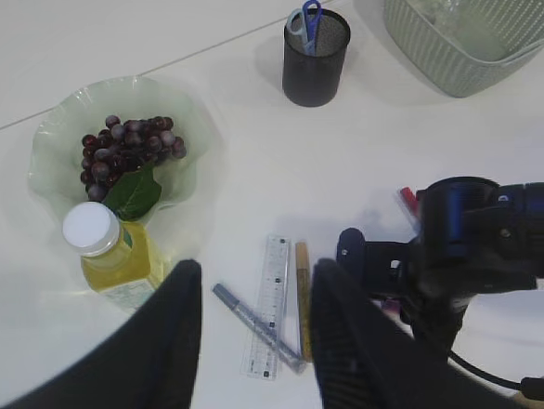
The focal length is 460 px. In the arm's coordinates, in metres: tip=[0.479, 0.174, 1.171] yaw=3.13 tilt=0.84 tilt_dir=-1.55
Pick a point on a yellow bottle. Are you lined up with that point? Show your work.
Yellow bottle: pixel (108, 256)
Where the gripper would land, going straight down: (264, 379)
Error right in the image ≈ -0.126 m
Error up in the image ≈ 0.082 m
Image right, in the arm's axes = (cos(yaw), sin(yaw)) = (cos(3.13), sin(3.13)) = (-1.000, 0.012)
Image up, in the arm's axes = (-sin(yaw), cos(yaw)) = (-0.012, -1.000)
Move = error right × image right + error up × image up = -0.126 × (-1.000, 0.012) + 0.082 × (-0.012, -1.000) = (0.125, -0.084) m
Goal = tip + move = (0.479, 0.174) + (0.125, -0.084) = (0.604, 0.090) m
Distance to move = √(0.125² + (-0.084)²) = 0.151 m
Lined up (within 0.02 m)? 0.151 ≥ 0.02, so no
